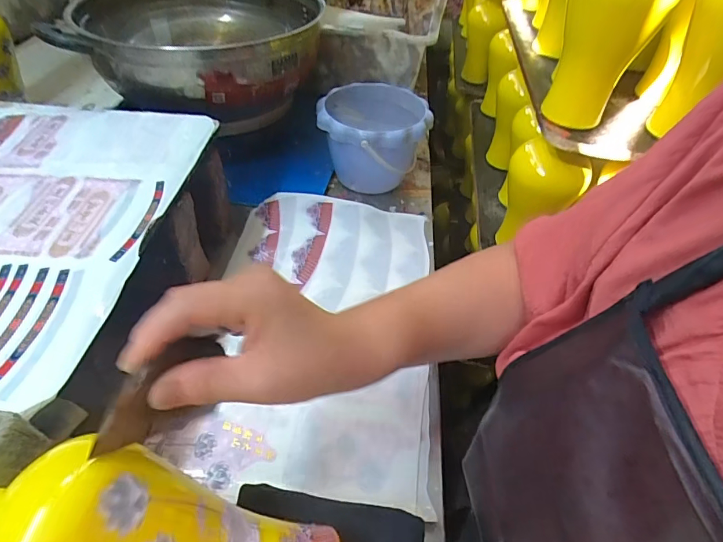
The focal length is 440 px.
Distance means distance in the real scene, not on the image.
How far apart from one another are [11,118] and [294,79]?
0.341m

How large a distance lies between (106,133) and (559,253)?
48.3 centimetres

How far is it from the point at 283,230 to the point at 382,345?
1.130ft

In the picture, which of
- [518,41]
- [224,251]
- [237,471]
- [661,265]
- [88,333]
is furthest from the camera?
[518,41]

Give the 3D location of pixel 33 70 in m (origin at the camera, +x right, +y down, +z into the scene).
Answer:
(-0.682, -0.416, 0.916)

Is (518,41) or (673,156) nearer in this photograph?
(673,156)

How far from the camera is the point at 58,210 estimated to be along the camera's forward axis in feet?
1.306

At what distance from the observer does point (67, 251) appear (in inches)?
14.31

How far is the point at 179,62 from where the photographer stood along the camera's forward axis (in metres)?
0.518

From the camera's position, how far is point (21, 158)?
44.9cm

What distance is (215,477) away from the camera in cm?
37.0

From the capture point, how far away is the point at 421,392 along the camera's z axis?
0.427 m

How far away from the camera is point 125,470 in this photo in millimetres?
214

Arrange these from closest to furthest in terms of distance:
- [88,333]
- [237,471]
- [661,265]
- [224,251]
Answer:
1. [661,265]
2. [88,333]
3. [237,471]
4. [224,251]

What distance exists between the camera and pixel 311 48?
2.057ft

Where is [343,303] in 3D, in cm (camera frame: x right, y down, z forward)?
(-2.1, 3.9, 53.0)

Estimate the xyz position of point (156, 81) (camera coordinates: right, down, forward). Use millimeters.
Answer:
(-247, -227, 530)

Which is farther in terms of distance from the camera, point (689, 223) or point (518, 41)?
point (518, 41)

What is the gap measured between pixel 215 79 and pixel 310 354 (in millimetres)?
430

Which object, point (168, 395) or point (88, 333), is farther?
point (88, 333)

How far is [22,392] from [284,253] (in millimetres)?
331

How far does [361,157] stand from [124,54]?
301 mm

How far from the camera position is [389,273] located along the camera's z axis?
22.57 inches
